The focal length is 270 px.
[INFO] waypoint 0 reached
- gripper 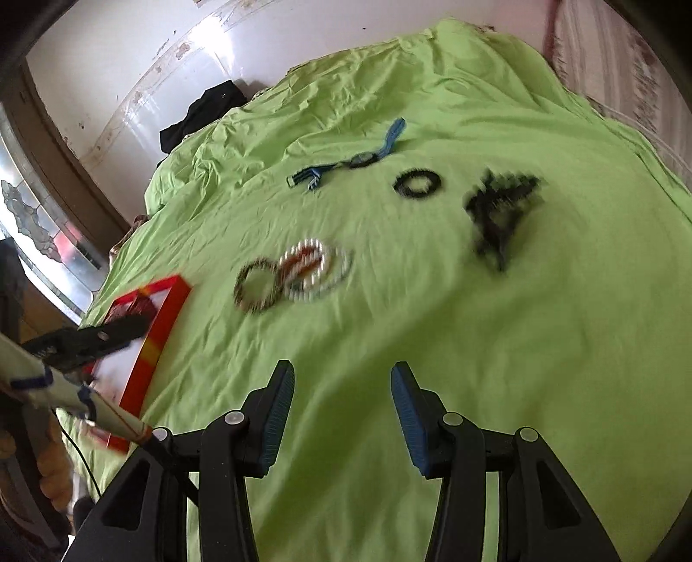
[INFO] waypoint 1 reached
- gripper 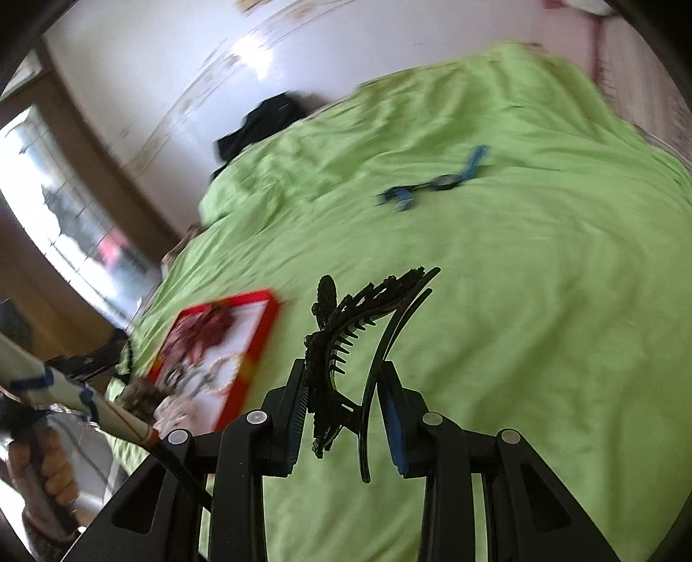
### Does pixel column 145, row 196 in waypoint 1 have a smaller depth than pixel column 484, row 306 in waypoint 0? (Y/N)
N

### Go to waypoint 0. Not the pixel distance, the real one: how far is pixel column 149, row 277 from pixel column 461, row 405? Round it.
Around 57 centimetres

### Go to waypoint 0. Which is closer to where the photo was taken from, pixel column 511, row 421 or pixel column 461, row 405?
Pixel column 511, row 421

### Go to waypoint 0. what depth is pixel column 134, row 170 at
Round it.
Around 86 centimetres

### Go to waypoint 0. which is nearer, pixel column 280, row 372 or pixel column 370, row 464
Pixel column 280, row 372

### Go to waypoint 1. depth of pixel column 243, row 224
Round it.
Around 61 centimetres

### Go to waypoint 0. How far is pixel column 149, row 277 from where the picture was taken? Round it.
Around 44 centimetres

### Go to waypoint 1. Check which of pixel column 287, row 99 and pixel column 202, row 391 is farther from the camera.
Pixel column 287, row 99

